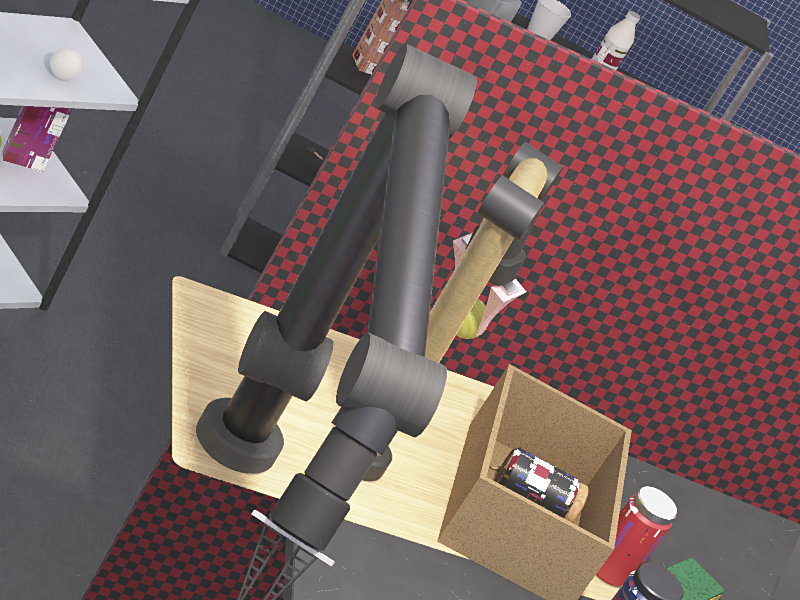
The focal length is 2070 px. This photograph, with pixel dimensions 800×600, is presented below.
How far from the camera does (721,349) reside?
3.419m

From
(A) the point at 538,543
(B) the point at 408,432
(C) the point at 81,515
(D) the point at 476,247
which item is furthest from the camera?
(C) the point at 81,515

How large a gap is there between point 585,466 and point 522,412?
0.406 ft

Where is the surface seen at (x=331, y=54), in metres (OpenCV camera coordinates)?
(-0.152, -0.545, 4.595)

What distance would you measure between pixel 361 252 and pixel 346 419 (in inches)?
13.80

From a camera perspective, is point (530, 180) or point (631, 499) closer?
point (530, 180)

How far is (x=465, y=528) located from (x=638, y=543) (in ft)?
0.826

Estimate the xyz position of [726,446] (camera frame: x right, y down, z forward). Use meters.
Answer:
(0.557, 0.250, 3.531)

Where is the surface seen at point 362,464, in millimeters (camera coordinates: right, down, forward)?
(-40, 177, 2232)

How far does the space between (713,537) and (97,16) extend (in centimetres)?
298.4

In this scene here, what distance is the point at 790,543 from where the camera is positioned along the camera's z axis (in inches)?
124.33

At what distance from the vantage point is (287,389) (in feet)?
8.510

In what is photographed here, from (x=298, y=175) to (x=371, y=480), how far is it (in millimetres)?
2089

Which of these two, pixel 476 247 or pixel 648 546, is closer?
pixel 476 247

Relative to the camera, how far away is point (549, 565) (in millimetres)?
2718

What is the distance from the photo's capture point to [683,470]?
3.558m

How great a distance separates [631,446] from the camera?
3.527 m

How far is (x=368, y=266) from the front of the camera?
331.6cm

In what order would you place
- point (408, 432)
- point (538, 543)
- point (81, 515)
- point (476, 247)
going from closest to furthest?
1. point (408, 432)
2. point (476, 247)
3. point (538, 543)
4. point (81, 515)

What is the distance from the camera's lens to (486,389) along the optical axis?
309.1 cm

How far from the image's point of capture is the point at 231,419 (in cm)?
264.0

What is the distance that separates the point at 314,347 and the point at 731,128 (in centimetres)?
92.4

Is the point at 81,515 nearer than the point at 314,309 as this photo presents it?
No
